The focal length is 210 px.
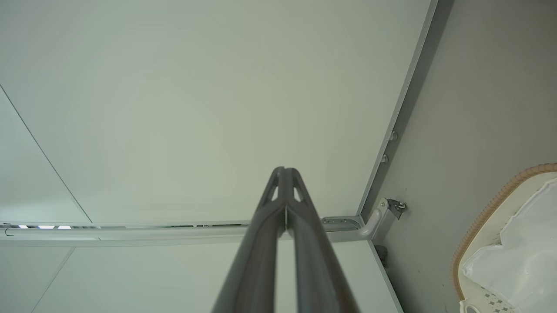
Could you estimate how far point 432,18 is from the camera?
56.9cm

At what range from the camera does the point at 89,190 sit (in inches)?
28.37

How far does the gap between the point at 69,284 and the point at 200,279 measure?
40.3 centimetres

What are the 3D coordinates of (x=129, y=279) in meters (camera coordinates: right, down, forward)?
(-0.463, 0.386, 0.646)

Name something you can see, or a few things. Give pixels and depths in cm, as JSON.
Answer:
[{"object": "basket", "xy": [480, 221], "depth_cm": 32.0}]

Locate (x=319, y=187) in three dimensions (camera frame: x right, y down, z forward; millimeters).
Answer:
(154, 118, 806)

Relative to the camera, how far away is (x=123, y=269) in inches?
26.37

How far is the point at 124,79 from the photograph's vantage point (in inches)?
21.19

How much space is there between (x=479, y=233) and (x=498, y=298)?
0.135m

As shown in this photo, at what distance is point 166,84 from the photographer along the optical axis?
0.556 m

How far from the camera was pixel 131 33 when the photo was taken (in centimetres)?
48.5

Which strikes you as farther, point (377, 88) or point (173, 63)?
point (377, 88)

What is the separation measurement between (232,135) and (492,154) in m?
0.633

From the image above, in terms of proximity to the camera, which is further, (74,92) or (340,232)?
(340,232)

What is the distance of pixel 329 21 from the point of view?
1.661 feet

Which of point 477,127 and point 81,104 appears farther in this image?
point 81,104

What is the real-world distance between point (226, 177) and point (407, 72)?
0.640 metres

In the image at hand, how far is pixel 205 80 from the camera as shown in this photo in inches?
22.17
